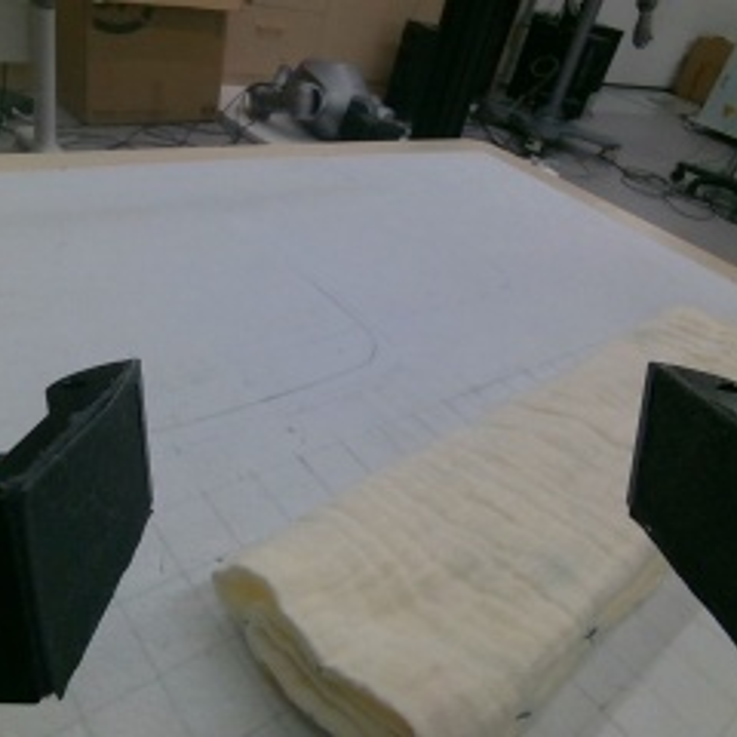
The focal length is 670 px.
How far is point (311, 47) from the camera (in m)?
2.926
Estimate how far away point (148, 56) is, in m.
2.240
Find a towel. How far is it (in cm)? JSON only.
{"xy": [428, 600], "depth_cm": 18.0}
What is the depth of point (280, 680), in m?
0.166
